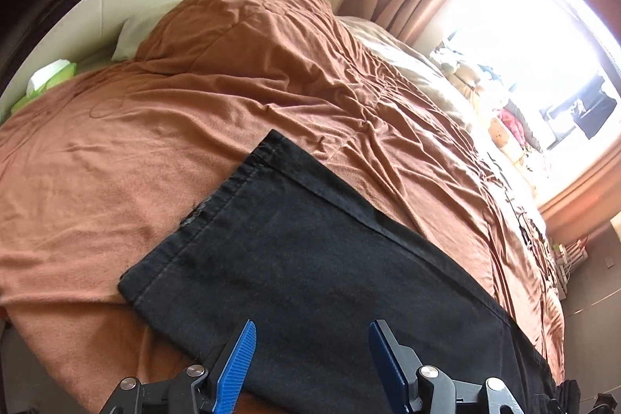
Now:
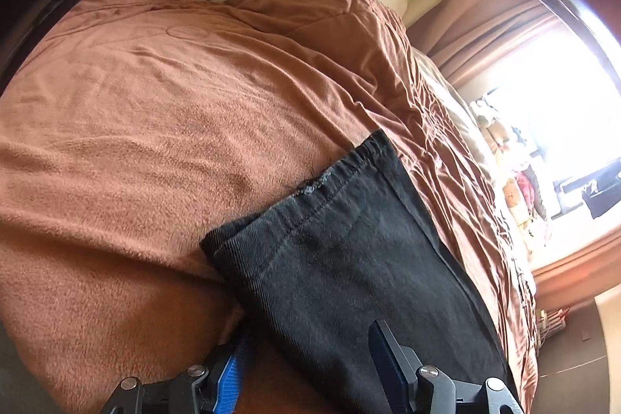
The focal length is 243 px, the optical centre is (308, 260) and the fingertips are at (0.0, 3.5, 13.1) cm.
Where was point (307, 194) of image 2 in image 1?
[186, 225]
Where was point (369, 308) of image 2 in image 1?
[248, 301]
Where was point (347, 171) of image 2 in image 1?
[233, 187]
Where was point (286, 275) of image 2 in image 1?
[166, 292]
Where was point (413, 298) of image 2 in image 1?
[311, 281]
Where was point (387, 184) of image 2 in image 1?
[287, 178]
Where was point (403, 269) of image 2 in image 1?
[304, 256]
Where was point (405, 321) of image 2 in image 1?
[299, 305]
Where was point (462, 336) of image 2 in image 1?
[411, 303]
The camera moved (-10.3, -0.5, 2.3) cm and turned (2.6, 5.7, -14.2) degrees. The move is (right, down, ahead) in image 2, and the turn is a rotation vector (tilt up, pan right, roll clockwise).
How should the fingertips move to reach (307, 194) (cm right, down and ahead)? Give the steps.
Match in image 1: (186, 225)
Lens distortion: too large to triangulate
Depth by eye ≈ 14.4 cm
Right of the camera ≈ -0.1 cm
Down from the camera ≈ -4.1 cm
Offset = (right, down, depth) - fingertips = (-0.1, -4.1, 14.4) - (0.0, 3.5, 13.1) = (-0.1, -7.6, 1.3) cm
Is that point where the fingertips would close? no
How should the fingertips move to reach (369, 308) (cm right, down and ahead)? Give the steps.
Match in image 1: (248, 301)
Lens distortion: small
Without the rotation = (248, 301) rotated by (-2.6, -5.7, 14.2) degrees = (211, 294)
Parallax in x = 211 - 369 = -158 px
Pixels from centre = 211 - 308 = -97 px
Depth = (focal length * move right - pixels from centre * move ahead) / parallax = (243 * (-10.3) - (-97) * 2.3) / (-158) = (-2502.9 - (-223.1)) / (-158) = -2279.8 / (-158) = 14.4 cm
Right of the camera = (x - centre x) * depth / focal length = (369 - 308) * 14.4 / 243 = 3.6 cm
Down from the camera = (y - centre y) * depth / focal length = (308 - 260) * 14.4 / 243 = 2.8 cm
Offset = (right, down, depth) - fingertips = (3.6, 2.8, 14.4) - (0.0, 3.5, 13.1) = (3.6, -0.7, 1.3) cm
Is that point where the fingertips would close? maybe
